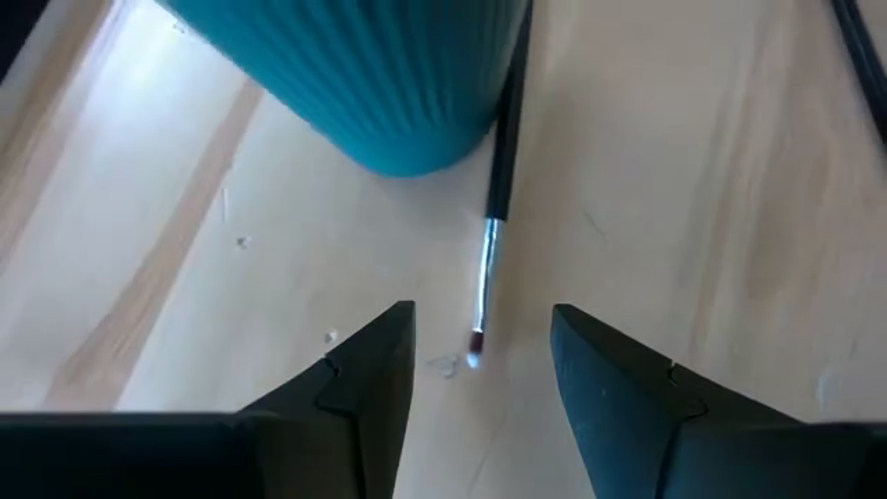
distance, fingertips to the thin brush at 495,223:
3.2 cm
